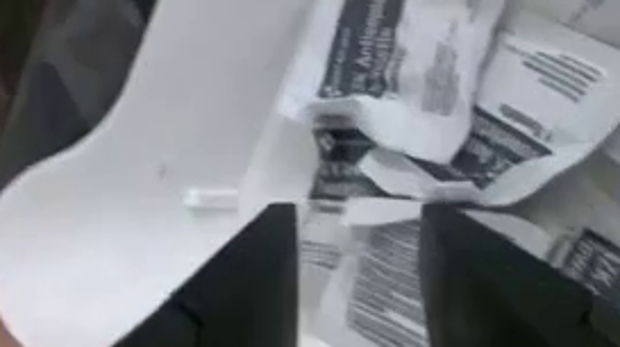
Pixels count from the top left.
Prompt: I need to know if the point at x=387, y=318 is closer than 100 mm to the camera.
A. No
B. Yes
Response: A. No

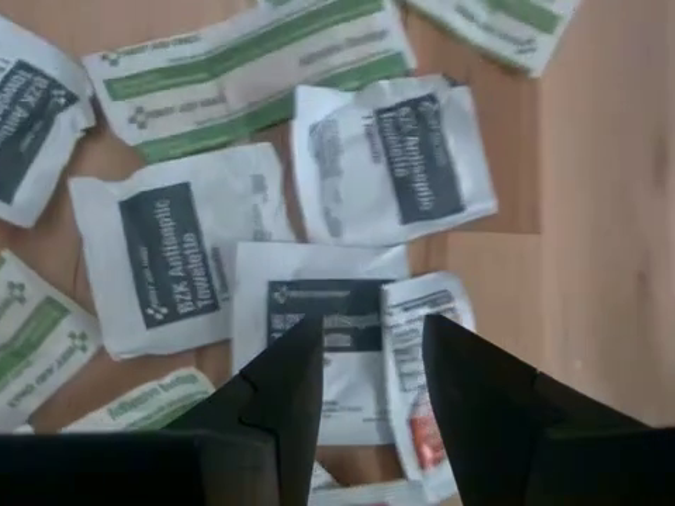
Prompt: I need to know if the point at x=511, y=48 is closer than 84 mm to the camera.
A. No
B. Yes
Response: A. No

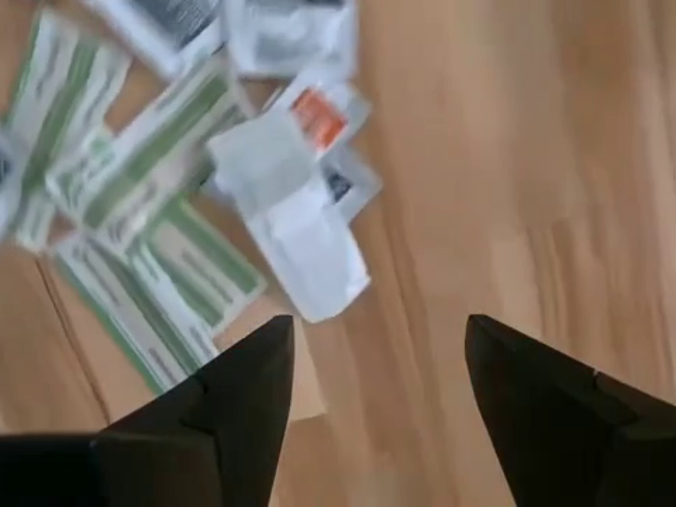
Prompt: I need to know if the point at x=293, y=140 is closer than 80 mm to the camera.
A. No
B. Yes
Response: A. No

